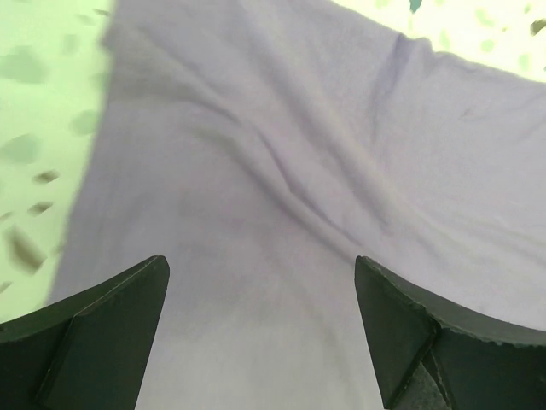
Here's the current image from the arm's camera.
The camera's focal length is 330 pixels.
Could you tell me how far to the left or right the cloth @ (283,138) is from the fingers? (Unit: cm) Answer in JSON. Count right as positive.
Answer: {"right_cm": 1.3}
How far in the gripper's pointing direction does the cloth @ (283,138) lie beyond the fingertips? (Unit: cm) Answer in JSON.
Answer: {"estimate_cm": 11.3}
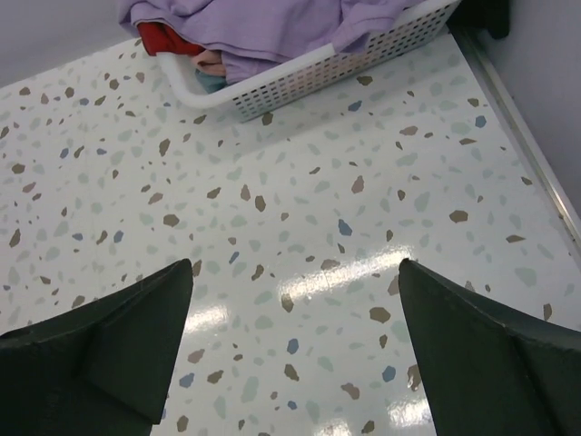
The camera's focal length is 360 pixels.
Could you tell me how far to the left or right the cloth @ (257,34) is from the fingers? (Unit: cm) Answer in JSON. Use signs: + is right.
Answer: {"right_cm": -4.0}
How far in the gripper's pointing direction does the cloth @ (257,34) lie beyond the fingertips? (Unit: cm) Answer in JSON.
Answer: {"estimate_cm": 29.6}
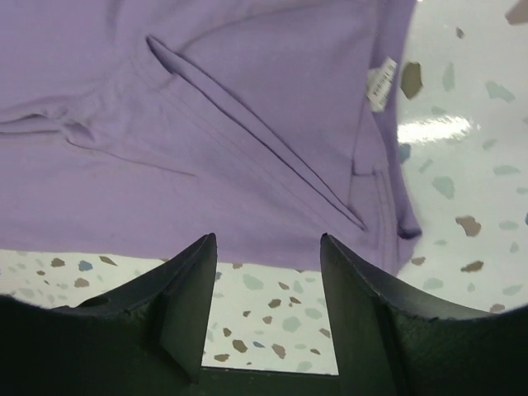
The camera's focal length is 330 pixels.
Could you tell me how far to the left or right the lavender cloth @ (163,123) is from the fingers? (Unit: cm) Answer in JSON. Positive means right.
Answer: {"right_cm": -7.5}
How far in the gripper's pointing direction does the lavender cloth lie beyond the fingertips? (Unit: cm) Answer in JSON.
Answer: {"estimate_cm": 11.0}
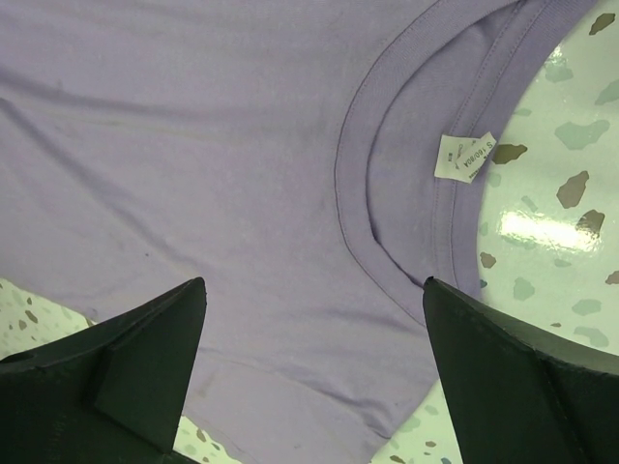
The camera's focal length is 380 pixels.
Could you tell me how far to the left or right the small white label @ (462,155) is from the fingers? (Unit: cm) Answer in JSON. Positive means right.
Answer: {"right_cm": 8.3}
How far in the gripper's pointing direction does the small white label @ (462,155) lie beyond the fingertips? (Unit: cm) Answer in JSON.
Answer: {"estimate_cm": 9.0}
